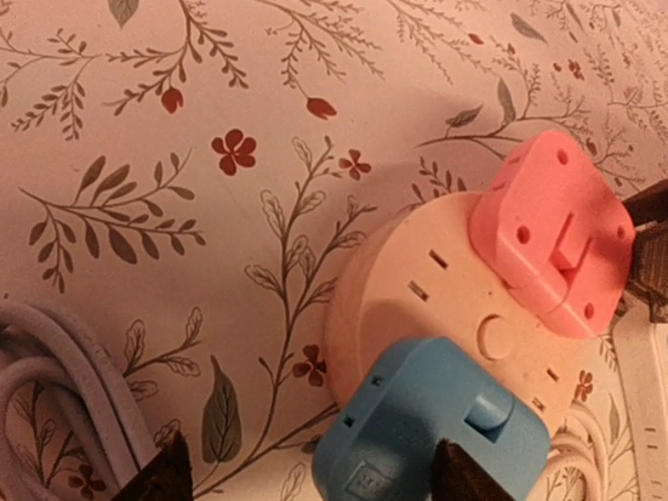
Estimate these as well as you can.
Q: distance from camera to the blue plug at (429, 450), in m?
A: About 0.095 m from the camera.
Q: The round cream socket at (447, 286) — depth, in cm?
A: Looks like 12.4 cm.
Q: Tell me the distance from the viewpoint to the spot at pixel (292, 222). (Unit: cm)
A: 14.3 cm from the camera.
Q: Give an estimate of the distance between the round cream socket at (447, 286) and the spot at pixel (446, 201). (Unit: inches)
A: About 1.1 in, straight-line.
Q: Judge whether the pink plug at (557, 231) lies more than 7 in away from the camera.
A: nope
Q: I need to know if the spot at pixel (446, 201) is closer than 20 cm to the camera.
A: yep
